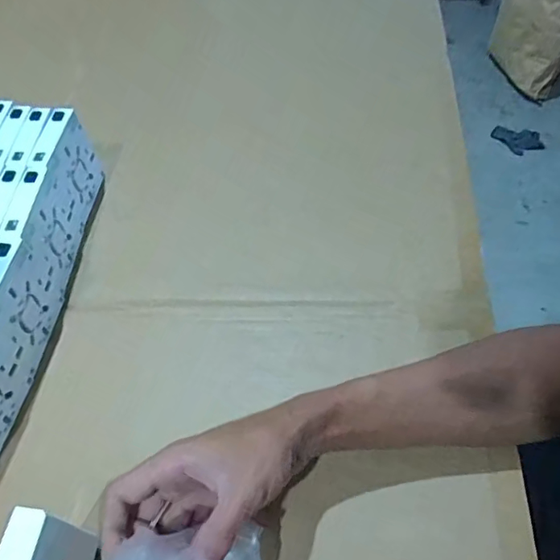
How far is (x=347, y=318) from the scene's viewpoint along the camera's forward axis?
489mm

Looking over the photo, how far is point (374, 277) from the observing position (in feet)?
1.659

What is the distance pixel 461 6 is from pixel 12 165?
2198mm

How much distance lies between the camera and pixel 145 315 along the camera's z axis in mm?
516

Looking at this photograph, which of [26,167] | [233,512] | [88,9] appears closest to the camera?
[233,512]

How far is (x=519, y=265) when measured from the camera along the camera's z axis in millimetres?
1432

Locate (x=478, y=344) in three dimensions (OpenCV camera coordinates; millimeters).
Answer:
(152, 50, 389)

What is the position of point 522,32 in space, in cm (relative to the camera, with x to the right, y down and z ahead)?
(75.0, -75.1, 164.7)

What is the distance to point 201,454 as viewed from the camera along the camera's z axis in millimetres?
330

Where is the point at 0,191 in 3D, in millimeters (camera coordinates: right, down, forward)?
(-246, -76, 498)

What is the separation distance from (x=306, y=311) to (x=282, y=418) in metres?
0.164

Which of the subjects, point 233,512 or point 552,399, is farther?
point 552,399

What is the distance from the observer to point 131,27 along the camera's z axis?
907 mm

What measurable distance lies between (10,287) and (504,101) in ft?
5.745

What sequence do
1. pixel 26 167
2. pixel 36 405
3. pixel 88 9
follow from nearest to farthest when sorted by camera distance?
pixel 36 405, pixel 26 167, pixel 88 9

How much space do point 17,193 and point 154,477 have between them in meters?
0.299

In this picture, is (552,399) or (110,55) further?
(110,55)

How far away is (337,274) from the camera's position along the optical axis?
511 mm

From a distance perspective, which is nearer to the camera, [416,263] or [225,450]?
[225,450]

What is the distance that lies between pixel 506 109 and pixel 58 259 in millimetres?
1659

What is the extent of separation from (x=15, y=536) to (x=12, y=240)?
9.63 inches

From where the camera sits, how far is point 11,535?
312mm

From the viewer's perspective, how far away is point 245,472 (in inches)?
12.48
